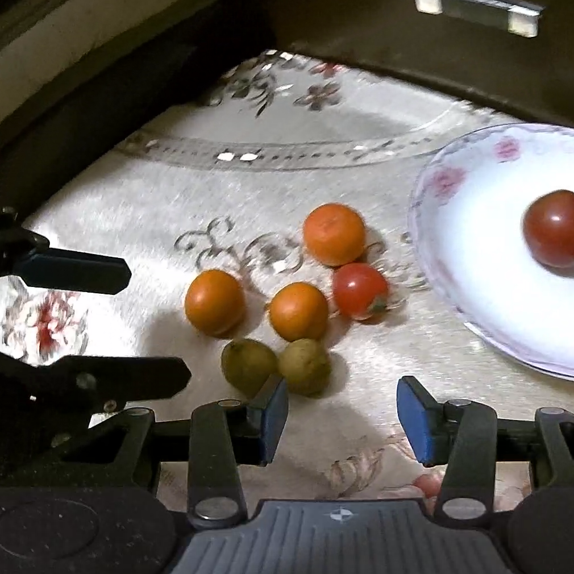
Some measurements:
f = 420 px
Q: Which one would be bigger if you held them side by side, the brown-green fruit at (304, 363) or the dark tomato at (560, 224)?
A: the dark tomato
Q: If the white floral-rimmed plate at (471, 196) stays put, which way does the dark tomato at (560, 224) go to reach it, right or left?
A: left
Q: For reaching the dark tomato at (560, 224), does the brown-green fruit at (304, 363) go up or down in the picture?
A: up
Q: With the brown-green fruit at (304, 363) as the goal, is the required motion of the dark tomato at (560, 224) to the left or to the right in the image?
A: left
